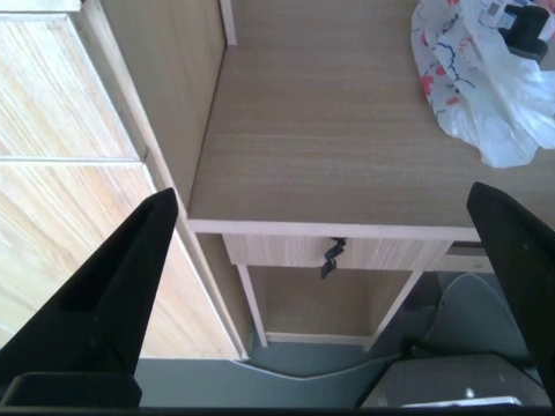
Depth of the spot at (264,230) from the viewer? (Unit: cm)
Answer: Roughly 42.0 cm
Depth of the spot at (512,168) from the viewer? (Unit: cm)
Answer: Roughly 45.3 cm
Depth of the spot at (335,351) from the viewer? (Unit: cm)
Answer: Roughly 100.6 cm
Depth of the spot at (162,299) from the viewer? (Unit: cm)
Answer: Roughly 58.3 cm
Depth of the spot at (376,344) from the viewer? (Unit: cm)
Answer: Roughly 101.1 cm
